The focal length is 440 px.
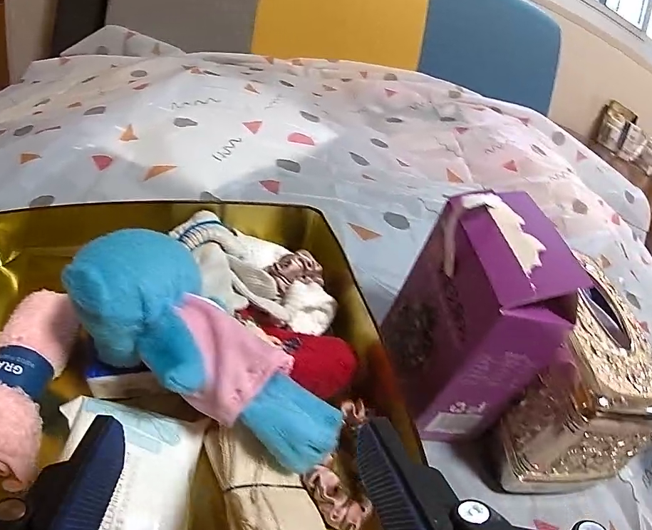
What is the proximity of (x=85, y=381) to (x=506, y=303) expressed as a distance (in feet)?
0.794

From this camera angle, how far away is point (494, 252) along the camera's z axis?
0.227m

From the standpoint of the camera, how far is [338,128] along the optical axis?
0.654m

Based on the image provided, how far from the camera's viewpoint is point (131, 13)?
2.842ft

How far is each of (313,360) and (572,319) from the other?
15.2cm

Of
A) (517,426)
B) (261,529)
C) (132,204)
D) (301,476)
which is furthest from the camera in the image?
(132,204)

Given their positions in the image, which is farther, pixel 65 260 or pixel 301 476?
pixel 65 260

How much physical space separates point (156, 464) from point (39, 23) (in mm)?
1505

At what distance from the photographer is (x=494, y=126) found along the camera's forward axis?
747 millimetres

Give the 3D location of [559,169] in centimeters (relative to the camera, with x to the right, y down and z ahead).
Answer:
(41.2, -17.0, 67.6)

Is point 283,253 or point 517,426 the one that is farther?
point 283,253

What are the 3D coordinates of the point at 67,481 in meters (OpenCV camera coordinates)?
(-0.052, 0.045, 0.071)

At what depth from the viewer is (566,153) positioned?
2.718 feet

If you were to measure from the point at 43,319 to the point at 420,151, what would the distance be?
24.98 inches

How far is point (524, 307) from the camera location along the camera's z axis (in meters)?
0.205

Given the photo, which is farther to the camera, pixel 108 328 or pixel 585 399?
pixel 585 399

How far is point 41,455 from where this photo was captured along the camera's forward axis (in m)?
0.186

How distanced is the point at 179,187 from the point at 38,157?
0.613 feet

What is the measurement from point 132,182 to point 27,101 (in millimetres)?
432

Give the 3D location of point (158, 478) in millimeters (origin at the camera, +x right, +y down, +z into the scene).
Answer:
(-75, 100, 175)

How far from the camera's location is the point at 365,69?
0.926 meters

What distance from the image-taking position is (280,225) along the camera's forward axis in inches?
13.92

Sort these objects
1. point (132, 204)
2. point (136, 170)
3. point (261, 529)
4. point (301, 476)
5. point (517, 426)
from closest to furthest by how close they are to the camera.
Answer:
point (261, 529), point (301, 476), point (517, 426), point (132, 204), point (136, 170)
